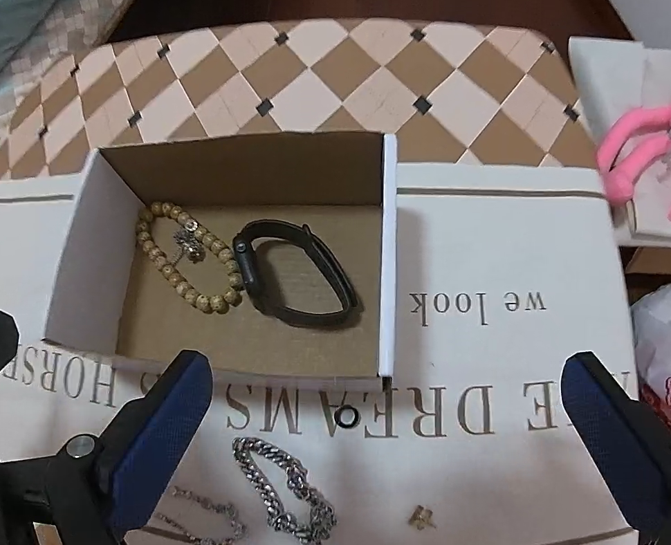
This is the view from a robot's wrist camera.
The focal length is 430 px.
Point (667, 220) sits 484 mm from the camera.
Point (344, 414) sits 227 mm from the camera.
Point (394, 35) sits 325 mm from the camera.
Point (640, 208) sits 493 mm from the camera.
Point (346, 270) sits 254 mm from the camera.
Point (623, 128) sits 527 mm from the camera.
